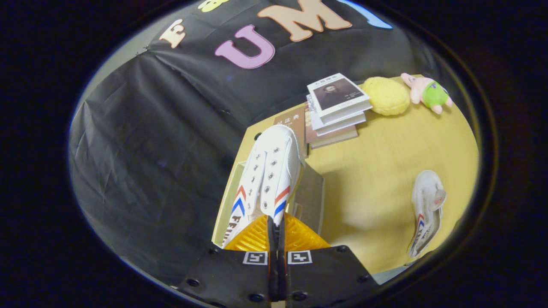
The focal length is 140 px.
The distance between the lens and the white sneaker located at 268,179 is 14.3 centimetres.
Between pixel 176,206 and the storage box located at 311,194, the object deeper in the scene is pixel 176,206.
distance from the white sneaker located at 268,179 to the yellow plush ball located at 386,96 is roughly 42.9 centimetres
In the real scene, the storage box located at 311,194 and the yellow table located at 376,188 are separated by 17.5 centimetres, point to point.
The yellow plush ball located at 386,96 has a depth from the camera of 27.5 centimetres.
Measured from the camera, pixel 385,146 is 30.8 centimetres away.
The image puts pixel 383,219 at a depth of 22.4 centimetres.
Pixel 247,126 is at a depth of 103.1 centimetres.
